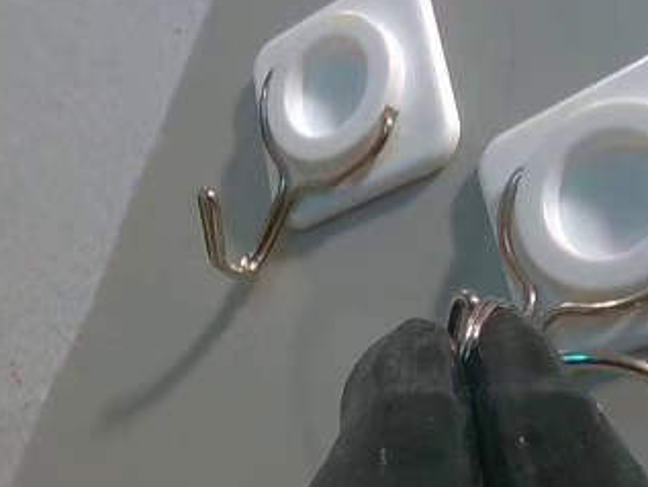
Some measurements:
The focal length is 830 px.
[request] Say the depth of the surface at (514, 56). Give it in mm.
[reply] That's 144 mm.
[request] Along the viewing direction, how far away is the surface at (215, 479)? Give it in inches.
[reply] I'd estimate 6.7 in.
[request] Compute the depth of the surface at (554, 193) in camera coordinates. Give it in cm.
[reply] I'd estimate 12.4 cm.
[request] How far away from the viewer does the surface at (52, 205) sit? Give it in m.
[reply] It's 0.231 m away.
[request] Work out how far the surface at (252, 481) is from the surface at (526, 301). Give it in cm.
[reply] It comes to 7.1 cm.
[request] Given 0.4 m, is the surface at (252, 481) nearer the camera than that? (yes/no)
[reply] Yes.
